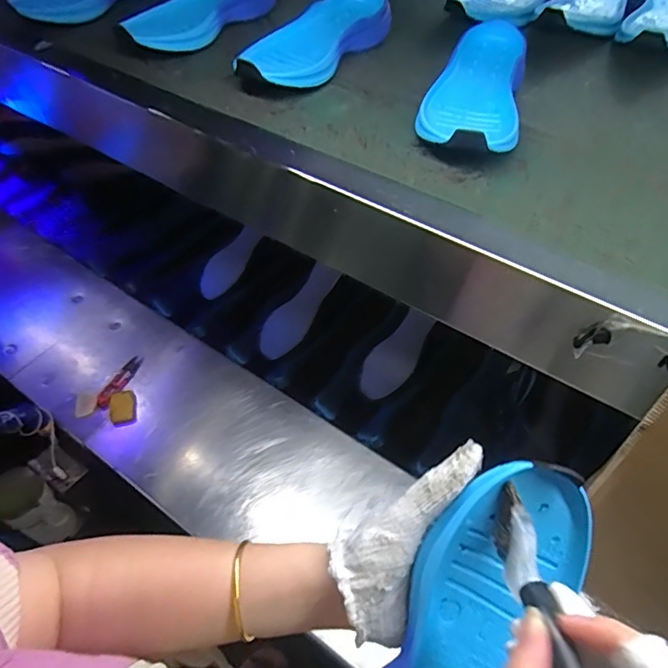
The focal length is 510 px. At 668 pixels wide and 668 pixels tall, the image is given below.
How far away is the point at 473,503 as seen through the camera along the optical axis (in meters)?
0.301

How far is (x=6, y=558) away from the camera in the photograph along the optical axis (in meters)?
0.285

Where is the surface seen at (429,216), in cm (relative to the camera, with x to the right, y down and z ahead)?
(7.8, -9.6, 41.9)

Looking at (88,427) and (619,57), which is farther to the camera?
(88,427)

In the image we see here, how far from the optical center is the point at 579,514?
0.304 metres

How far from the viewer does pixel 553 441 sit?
0.781 m

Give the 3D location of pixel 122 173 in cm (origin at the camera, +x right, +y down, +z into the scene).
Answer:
(-51.1, -38.8, 124.0)

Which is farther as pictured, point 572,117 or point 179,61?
point 179,61

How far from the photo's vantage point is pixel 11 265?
1.025 meters

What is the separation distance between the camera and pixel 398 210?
42.0cm

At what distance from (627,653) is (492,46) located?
0.569 m

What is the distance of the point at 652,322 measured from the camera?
13.57 inches

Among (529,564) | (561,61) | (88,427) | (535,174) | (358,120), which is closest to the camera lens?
(529,564)

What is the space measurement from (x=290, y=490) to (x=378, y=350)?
28.5 centimetres

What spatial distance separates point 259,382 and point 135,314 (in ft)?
0.940

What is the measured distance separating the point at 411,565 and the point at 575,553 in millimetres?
98

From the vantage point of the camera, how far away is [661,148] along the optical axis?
50.3 cm

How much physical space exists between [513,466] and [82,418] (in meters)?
0.700

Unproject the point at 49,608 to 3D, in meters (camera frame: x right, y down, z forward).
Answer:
(-0.171, 0.166, 0.309)

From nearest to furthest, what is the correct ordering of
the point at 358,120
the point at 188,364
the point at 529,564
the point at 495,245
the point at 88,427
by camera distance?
the point at 529,564
the point at 495,245
the point at 358,120
the point at 88,427
the point at 188,364

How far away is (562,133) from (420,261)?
1.351ft

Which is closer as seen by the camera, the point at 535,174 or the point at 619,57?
the point at 535,174

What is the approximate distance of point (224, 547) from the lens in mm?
351
